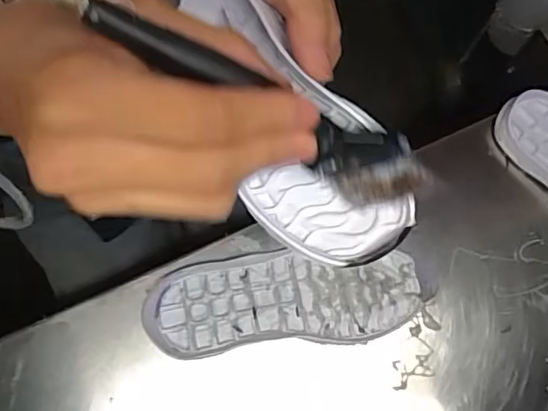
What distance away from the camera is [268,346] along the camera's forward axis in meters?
0.448

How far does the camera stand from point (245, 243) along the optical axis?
1.496 ft

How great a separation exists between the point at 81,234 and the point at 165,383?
9.03 inches

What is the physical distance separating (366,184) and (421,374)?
25.1cm

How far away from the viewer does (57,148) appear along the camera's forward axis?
0.171 meters

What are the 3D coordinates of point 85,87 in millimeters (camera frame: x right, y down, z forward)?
(-57, -36, 166)

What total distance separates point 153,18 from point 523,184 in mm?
392

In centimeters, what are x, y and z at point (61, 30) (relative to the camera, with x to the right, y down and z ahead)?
(-7.2, -5.9, 18.5)

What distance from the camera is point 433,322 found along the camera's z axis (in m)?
0.445

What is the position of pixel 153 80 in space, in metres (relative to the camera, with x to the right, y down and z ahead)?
(-0.038, -0.039, 0.173)

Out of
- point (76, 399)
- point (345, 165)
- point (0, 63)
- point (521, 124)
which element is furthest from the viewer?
point (521, 124)

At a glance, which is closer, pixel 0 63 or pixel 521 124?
pixel 0 63

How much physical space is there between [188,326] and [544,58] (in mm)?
446

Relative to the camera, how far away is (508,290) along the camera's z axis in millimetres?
457

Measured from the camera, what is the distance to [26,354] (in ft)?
1.428

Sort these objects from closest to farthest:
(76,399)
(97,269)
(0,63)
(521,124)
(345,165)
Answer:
(0,63) → (345,165) → (76,399) → (521,124) → (97,269)

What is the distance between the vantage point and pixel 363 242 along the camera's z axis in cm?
24.2

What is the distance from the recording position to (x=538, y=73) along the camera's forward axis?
58.2cm

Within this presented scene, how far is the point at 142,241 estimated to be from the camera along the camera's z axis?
58.0 cm

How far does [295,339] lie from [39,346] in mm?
203

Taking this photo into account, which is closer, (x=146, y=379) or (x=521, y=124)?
(x=146, y=379)

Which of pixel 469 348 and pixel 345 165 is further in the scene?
pixel 469 348

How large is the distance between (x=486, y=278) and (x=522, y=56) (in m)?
0.290
